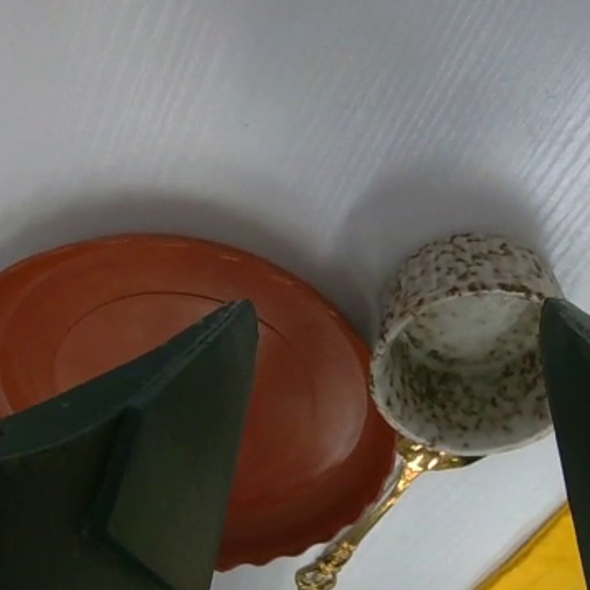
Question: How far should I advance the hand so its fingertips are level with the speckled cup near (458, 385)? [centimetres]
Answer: 3.2 centimetres.

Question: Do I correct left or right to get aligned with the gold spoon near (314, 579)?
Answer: Left.

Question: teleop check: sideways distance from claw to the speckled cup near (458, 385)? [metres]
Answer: Right by 0.024 metres.

